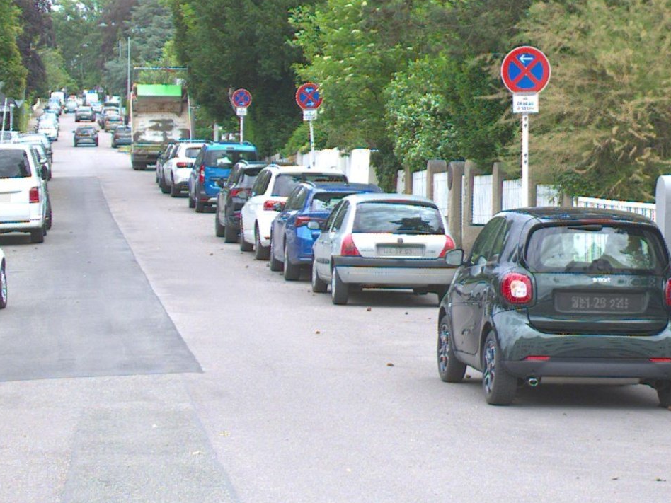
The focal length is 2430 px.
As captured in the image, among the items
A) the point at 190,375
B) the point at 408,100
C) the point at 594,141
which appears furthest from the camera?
the point at 408,100

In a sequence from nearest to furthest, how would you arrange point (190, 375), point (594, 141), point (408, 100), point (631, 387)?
point (631, 387)
point (190, 375)
point (594, 141)
point (408, 100)

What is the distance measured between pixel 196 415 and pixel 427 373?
13.6ft

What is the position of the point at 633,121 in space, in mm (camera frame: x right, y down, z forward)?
(4247, -1851, 34496)

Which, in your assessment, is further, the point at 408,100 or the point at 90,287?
the point at 408,100

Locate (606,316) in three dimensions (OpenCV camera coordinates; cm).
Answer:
(209, 50, 1862)

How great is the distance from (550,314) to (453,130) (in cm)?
3089

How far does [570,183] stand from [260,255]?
9.51 m

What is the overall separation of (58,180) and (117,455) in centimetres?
3201

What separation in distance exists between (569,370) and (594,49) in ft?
54.9

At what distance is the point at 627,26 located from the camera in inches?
1364

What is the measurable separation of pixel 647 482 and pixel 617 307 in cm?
445

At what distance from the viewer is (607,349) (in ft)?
61.0

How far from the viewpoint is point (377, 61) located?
5186 cm

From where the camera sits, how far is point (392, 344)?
25.1 m

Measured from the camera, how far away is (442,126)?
50.0 metres

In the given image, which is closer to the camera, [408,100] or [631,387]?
[631,387]

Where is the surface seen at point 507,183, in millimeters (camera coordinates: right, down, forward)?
(2942, -1157, 41316)

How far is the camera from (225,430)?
17.0 m

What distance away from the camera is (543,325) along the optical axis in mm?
18642

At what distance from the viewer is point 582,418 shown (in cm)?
1855

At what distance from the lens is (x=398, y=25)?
143 ft
